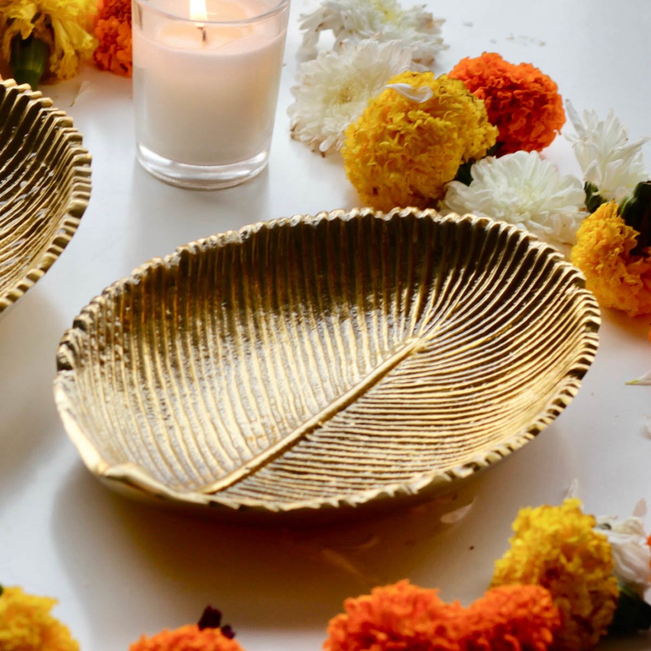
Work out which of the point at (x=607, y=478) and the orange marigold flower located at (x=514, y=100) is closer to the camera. the point at (x=607, y=478)
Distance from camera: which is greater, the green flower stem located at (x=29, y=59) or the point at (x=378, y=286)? the green flower stem located at (x=29, y=59)
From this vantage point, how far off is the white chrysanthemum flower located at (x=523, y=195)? 582 millimeters
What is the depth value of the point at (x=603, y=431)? 527 millimeters
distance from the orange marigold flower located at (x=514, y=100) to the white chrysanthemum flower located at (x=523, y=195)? 63 millimeters
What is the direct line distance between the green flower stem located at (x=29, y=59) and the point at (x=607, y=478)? 316 millimeters
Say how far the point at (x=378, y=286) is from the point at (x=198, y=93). 116 millimeters
